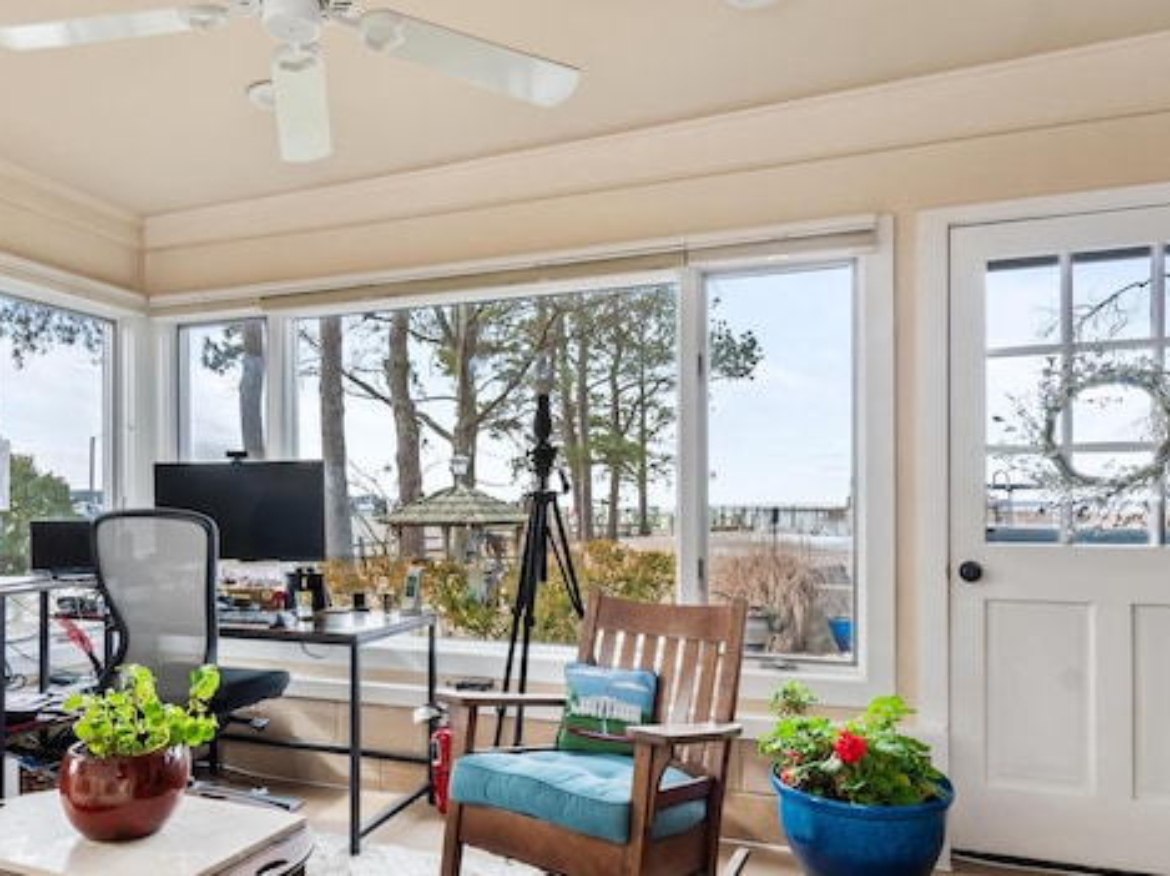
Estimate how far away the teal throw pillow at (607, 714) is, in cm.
255.7
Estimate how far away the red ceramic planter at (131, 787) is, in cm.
165.5
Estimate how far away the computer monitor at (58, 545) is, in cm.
327.1
